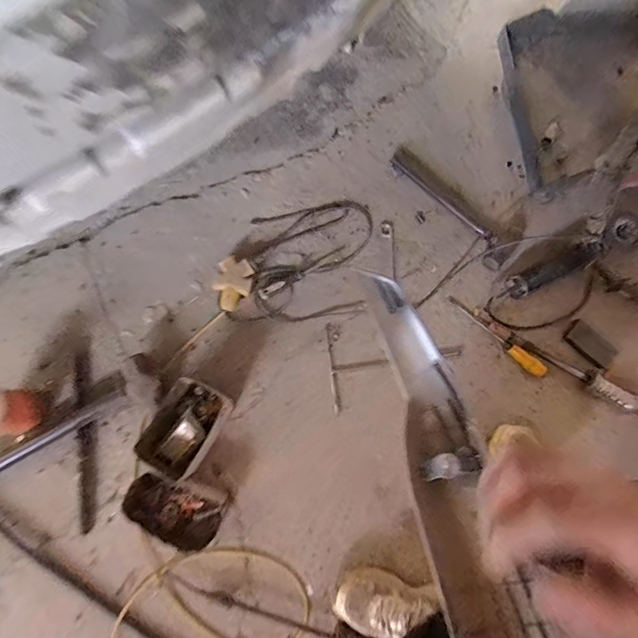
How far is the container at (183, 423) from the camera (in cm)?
79.9
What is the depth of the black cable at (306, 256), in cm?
91.5
